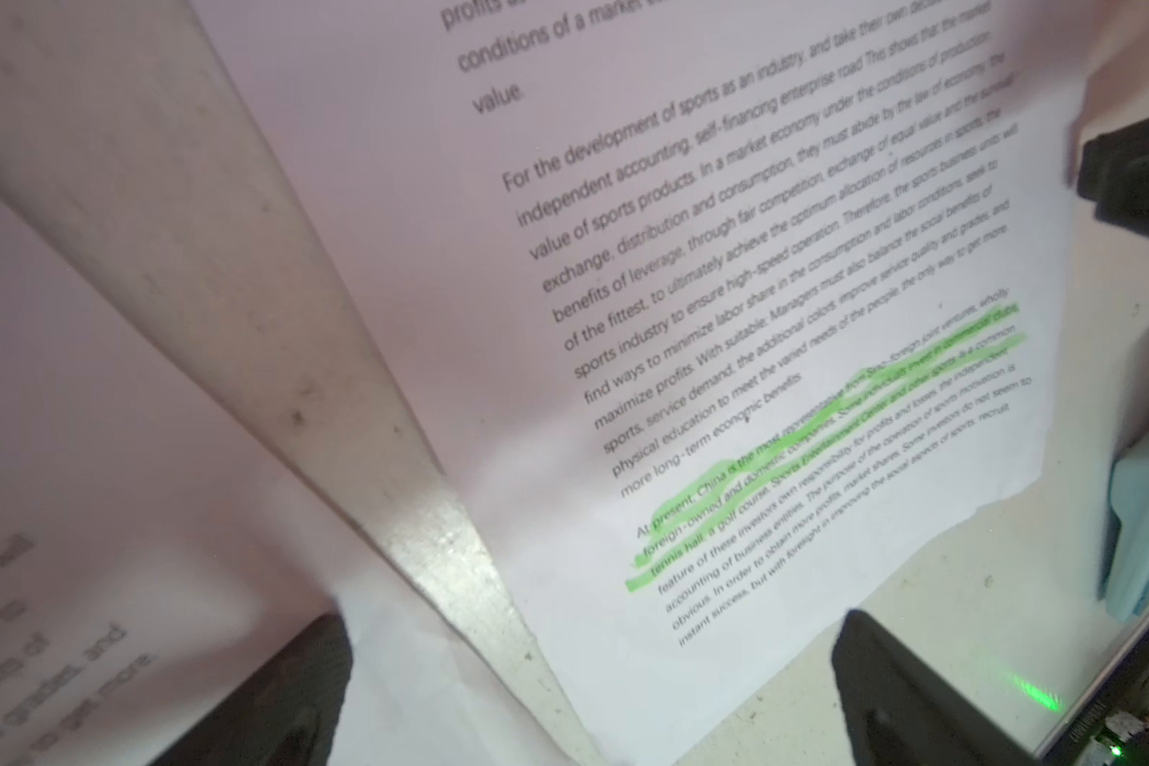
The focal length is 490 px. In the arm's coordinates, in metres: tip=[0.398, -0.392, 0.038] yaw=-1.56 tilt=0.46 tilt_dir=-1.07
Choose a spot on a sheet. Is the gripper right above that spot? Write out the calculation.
Sheet: at (678, 181)
Going straight down, the gripper lands at: (537, 575)
Offset right in the picture: about 0.033 m
Offset up in the picture: about 0.084 m
Picture right, in the arm's axes = (cos(yaw), sin(yaw)) = (cos(-1.56), sin(-1.56)) = (0.011, -1.000)
Picture up, in the arm's axes = (-sin(yaw), cos(yaw)) = (1.000, 0.011)
Move = offset right * picture right + offset up * picture up = 0.033 * (0.011, -1.000) + 0.084 * (1.000, 0.011) = (0.084, -0.032) m
Goal = tip + move = (0.398, -0.392) + (0.084, -0.032) = (0.482, -0.424) m
Length of the move = sqrt(0.084^2 + (-0.032)^2) = 0.090 m
Lined up (within 0.02 m)? 0.090 >= 0.02, so no
